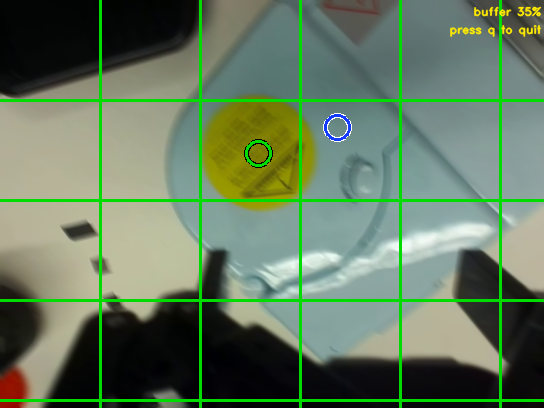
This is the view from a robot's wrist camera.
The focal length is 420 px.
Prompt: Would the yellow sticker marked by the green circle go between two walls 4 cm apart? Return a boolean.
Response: False

